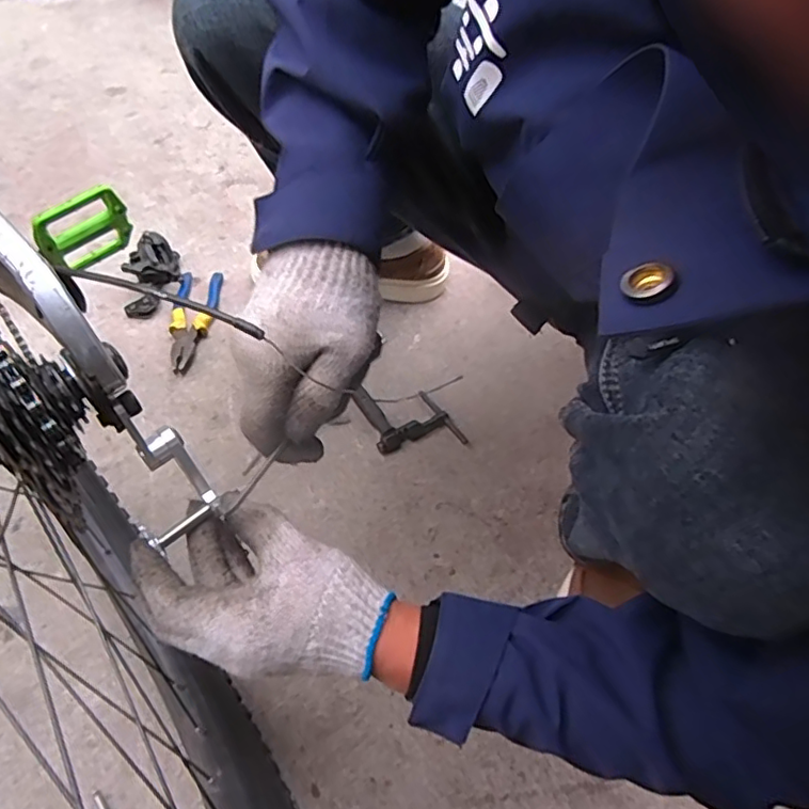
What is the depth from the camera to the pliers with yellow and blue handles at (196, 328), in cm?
86.1
